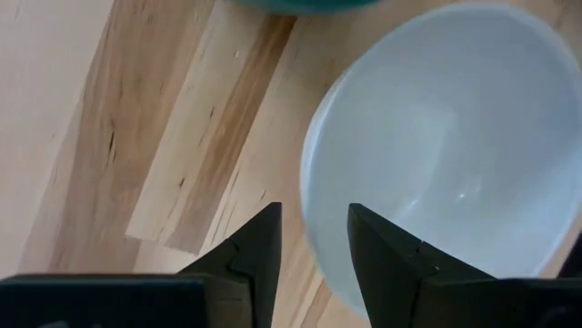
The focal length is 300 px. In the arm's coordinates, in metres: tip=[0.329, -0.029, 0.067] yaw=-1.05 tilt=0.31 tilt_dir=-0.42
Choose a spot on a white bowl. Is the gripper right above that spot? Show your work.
White bowl: at (443, 145)
Going straight down, the gripper lands at: (277, 176)
Gap right in the image ≈ 0.099 m
Gap up in the image ≈ 0.019 m
Image right, in the arm's axes = (cos(yaw), sin(yaw)) = (cos(-1.05), sin(-1.05)) = (0.498, -0.867)
Image up, in the arm's axes = (-sin(yaw), cos(yaw)) = (0.867, 0.498)
Move = gap right · image right + gap up · image up = 0.099 · (0.498, -0.867) + 0.019 · (0.867, 0.498) = (0.066, -0.076) m
Target = tip + move = (0.329, -0.029) + (0.066, -0.076) = (0.395, -0.105) m
Length of the move = √(0.066² + (-0.076)²) = 0.101 m
Lined up (within 0.02 m)? 0.101 ≥ 0.02, so no
